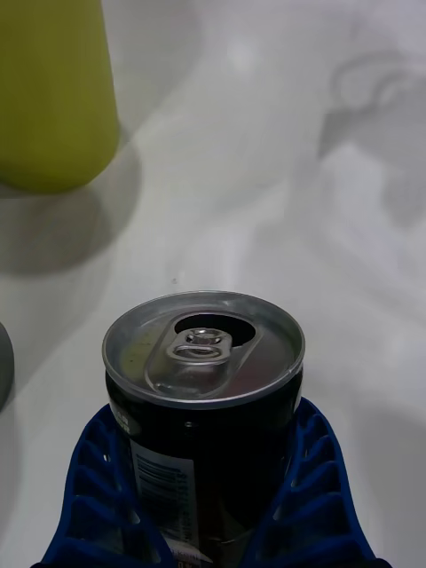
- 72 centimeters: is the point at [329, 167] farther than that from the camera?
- No
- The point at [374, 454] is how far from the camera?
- Roughly 33.9 centimeters
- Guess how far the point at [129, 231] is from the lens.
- Roughly 38.3 centimeters
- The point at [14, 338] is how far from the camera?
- Roughly 34.6 centimeters
